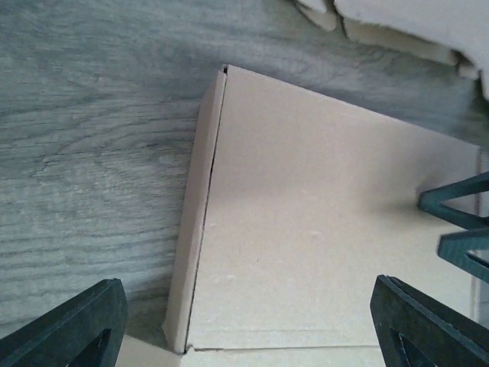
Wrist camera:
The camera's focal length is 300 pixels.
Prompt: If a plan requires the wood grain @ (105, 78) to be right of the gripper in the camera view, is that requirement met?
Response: no

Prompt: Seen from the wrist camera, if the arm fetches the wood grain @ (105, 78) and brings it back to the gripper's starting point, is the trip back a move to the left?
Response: no

